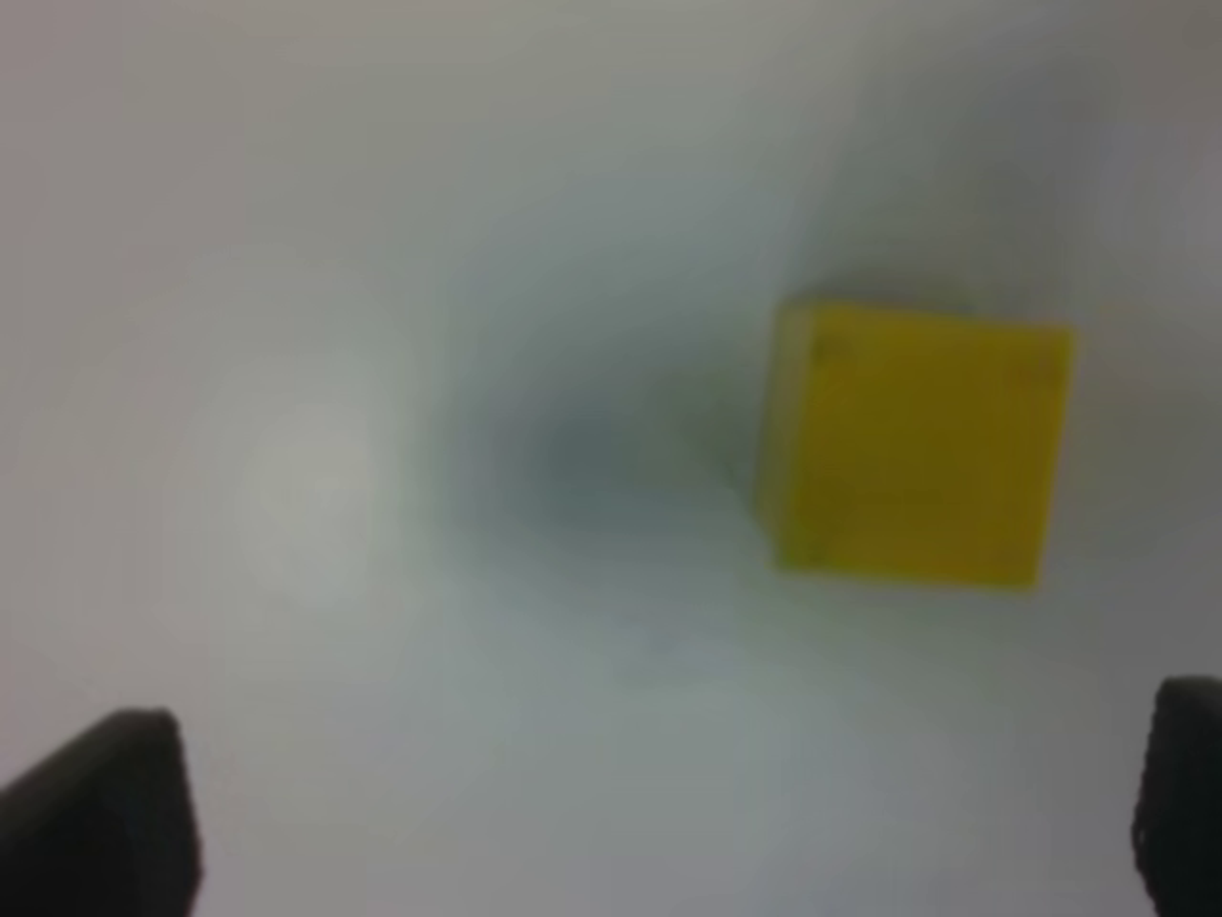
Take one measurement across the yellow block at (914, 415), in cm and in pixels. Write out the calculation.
Real span ≈ 4.0 cm
Edge pixels: (895, 578), (927, 314)
Apparent span = √((927 - 895)² + (578 - 314)²) = 266 px
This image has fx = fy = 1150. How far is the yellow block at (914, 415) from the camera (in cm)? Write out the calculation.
Depth = focal length × real span / apparent span = 1150 × 4.0 / 266 = 17.3 cm
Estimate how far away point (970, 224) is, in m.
0.203
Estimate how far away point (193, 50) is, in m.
0.203
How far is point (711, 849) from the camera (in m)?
0.213
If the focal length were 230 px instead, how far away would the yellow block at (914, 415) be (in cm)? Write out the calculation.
Depth = focal length × real span / apparent span = 230 × 4.0 / 266 = 3.5 cm
